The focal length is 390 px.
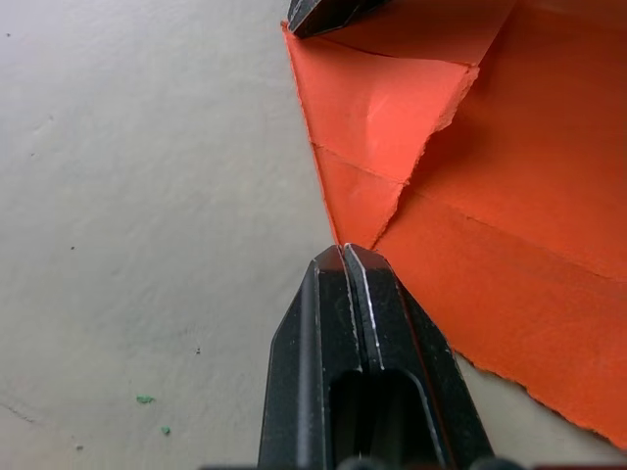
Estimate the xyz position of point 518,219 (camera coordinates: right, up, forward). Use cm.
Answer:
(5.3, 0.4, 10.0)

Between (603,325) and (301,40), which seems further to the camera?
(301,40)

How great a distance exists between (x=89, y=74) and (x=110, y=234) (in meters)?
0.069

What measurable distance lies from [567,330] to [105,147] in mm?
142

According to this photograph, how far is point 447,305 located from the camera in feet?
0.317

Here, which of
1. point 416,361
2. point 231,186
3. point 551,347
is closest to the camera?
point 416,361

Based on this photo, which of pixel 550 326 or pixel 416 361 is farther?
pixel 550 326

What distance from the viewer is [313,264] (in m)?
0.078

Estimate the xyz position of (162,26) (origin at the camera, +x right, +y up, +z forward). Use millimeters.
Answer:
(-59, 80, 148)

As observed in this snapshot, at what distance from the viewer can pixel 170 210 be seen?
114 mm

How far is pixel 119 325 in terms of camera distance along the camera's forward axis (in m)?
0.100

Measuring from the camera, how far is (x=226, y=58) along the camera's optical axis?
0.138 m

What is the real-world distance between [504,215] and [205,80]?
106 mm

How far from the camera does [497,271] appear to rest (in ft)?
0.321

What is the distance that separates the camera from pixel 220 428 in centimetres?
8.7

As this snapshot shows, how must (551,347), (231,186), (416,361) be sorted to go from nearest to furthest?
(416,361) → (551,347) → (231,186)

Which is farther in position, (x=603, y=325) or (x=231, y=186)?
(x=231, y=186)

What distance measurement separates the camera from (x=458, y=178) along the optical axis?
10.5cm

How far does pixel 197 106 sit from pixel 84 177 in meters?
0.043

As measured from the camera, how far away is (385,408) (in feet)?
0.197

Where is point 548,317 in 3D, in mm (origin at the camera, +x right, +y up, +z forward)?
(54, -20, 89)

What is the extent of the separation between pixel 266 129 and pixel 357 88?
3.1 centimetres

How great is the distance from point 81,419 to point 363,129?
105mm
